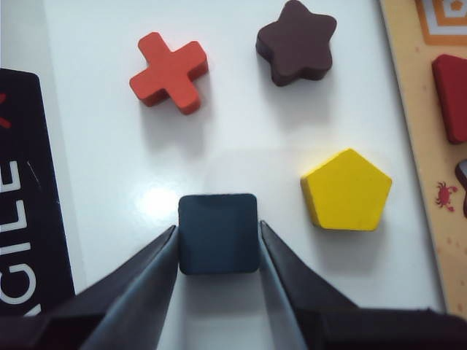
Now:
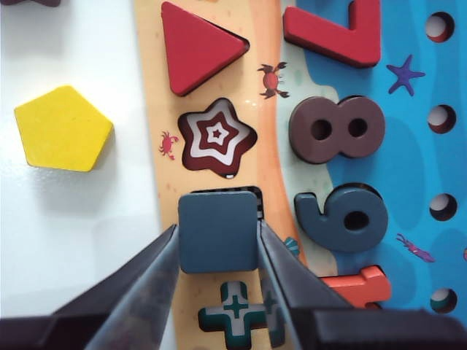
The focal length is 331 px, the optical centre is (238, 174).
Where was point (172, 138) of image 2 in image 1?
[450, 188]
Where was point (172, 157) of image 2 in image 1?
[451, 209]
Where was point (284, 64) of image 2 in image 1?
out of view
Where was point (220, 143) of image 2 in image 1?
out of view
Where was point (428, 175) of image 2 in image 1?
out of view
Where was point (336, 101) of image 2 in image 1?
out of view
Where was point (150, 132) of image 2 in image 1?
[423, 184]
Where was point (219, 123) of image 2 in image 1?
out of view
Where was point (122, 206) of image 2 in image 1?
[398, 264]
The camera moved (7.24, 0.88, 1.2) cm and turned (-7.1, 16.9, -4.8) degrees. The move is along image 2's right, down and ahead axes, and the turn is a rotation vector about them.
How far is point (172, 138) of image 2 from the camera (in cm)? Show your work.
Same point in image 1: (450, 188)
Lens distortion: small
With the camera's turn undone = (450, 188) rotated by (7.1, -16.9, 4.8) degrees = (331, 159)
Disparity in x = 331 - 172 = 159 px
Pixels from centre = 331 - 238 = 93 px
Depth = (focal length × move right - pixels from centre × move ahead) / disparity = (331 × 7.24 - 93 × 1.2) / 159 = (2396.44 - 111.6) / 159 = 2284.84 / 159 = 14.4 cm
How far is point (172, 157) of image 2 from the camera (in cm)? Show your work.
Same point in image 1: (451, 209)
Lens distortion: small
With the camera's turn undone = (451, 209) rotated by (7.1, -16.9, 4.8) degrees = (330, 177)
Disparity in x = 330 - 172 = 158 px
Pixels from centre = 330 - 238 = 92 px
Depth = (focal length × move right - pixels from centre × move ahead) / disparity = (331 × 7.24 - 92 × 1.2) / 158 = (2396.44 - 110.4) / 158 = 2286.04 / 158 = 14.5 cm
